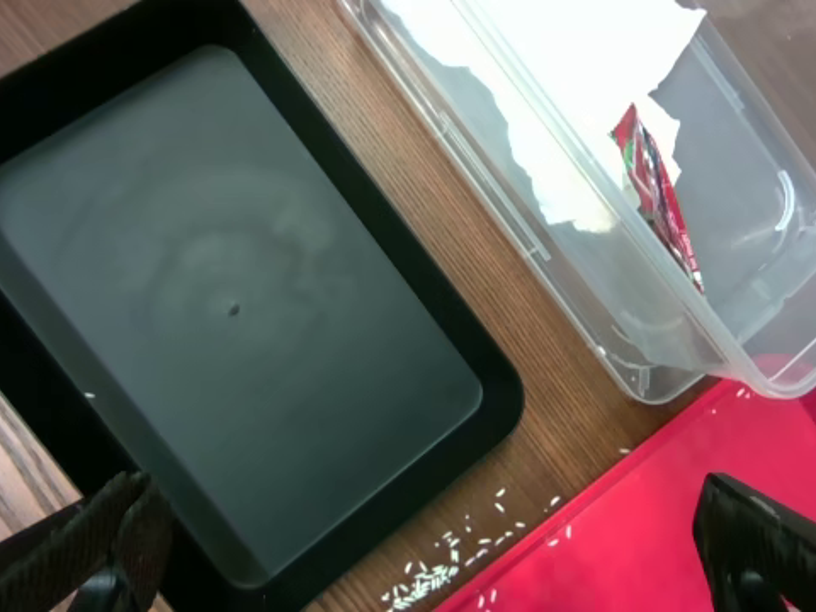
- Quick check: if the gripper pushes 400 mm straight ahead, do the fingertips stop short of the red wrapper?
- no
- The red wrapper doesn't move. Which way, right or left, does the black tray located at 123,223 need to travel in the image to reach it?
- right
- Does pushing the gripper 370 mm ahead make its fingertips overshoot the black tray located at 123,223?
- yes
